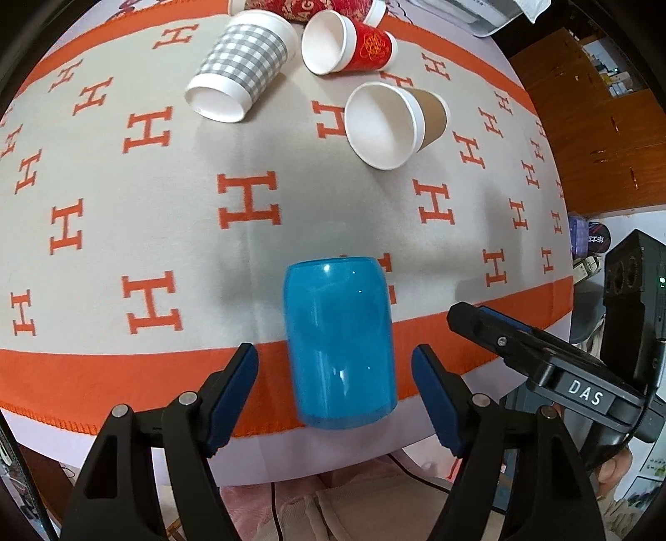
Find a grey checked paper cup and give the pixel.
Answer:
(239,66)

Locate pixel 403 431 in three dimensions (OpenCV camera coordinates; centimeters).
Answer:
(7.3, 15.1, 22.0)

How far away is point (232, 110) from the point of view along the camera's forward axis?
150 millimetres

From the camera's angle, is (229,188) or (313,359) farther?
(229,188)

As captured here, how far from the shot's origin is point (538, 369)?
0.256 ft

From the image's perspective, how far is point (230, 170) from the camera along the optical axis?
0.561 feet

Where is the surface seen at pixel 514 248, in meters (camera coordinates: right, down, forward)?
(0.244, -0.045, 0.276)

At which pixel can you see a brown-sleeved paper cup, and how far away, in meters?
(395, 125), 0.164 meters

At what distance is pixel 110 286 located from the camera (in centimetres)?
14.0

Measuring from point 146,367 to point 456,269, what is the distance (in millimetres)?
292

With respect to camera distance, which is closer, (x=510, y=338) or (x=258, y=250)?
(x=510, y=338)

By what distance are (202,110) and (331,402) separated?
0.23 meters

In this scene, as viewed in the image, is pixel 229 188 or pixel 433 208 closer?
pixel 229 188

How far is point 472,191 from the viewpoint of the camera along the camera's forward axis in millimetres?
250

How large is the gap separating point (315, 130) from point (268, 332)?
0.559 feet

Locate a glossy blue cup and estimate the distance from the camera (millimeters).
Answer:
(339, 341), 137 millimeters

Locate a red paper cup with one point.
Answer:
(349,46)

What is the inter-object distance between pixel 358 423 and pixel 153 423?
0.369 ft

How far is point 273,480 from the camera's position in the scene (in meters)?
0.18

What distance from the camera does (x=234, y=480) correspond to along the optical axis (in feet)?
0.55

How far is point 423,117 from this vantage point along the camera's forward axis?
15.3 centimetres
